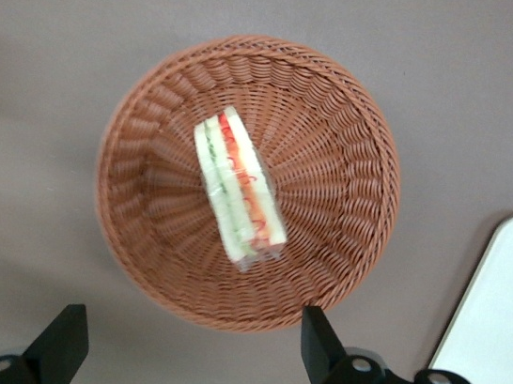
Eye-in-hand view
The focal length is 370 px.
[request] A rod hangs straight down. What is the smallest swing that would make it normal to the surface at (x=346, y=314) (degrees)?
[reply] about 0 deg
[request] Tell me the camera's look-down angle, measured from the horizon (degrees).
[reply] about 77 deg
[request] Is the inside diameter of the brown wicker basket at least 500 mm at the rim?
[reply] no
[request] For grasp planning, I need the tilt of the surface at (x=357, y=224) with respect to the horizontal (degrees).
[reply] about 63 deg
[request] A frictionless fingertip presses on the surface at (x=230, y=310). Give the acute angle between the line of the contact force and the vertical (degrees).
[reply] about 54 deg
